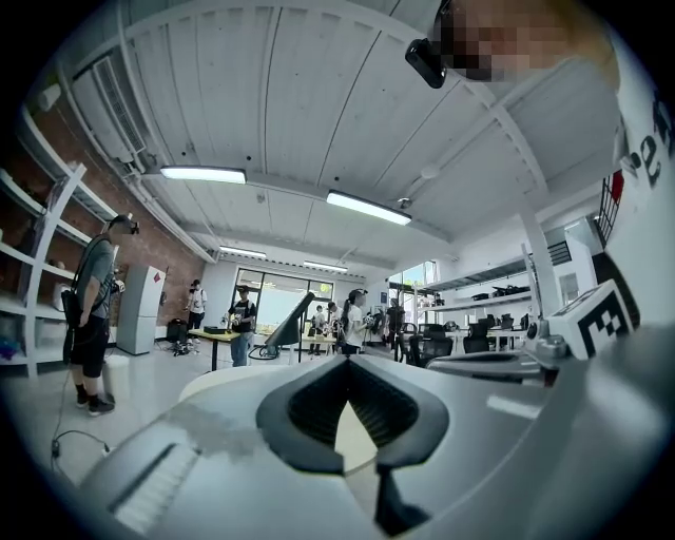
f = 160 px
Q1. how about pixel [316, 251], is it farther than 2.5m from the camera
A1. yes

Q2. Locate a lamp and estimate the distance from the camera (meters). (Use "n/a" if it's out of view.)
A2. [287, 329], 0.62m

